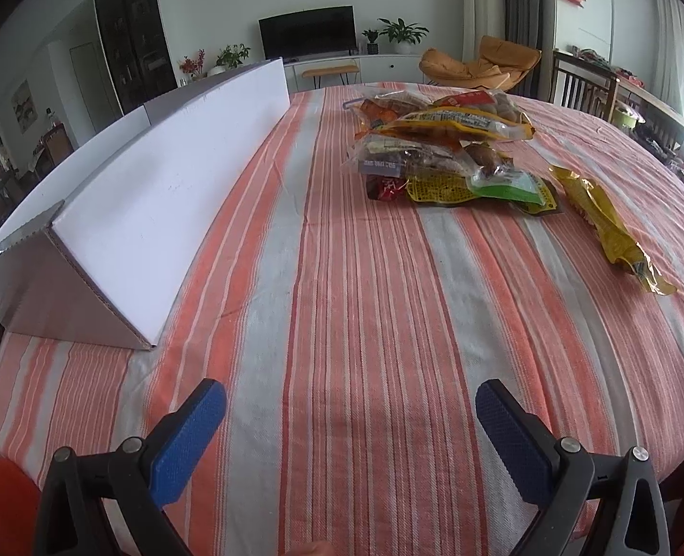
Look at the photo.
which is nearer, the spot at pixel [135, 320] or the spot at pixel [256, 474] -> the spot at pixel [256, 474]
which is nearer, the spot at pixel [492, 493] or the spot at pixel [431, 346] -> the spot at pixel [492, 493]
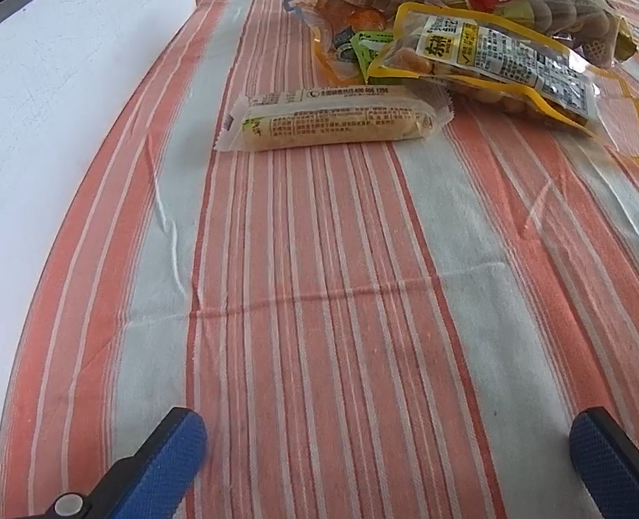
which is nearer, the spot at pixel [536, 450] or the spot at pixel [325, 275] -> the spot at pixel [536, 450]
which is nearer, the spot at pixel [603, 447] or the spot at pixel [485, 414] -> the spot at pixel [603, 447]
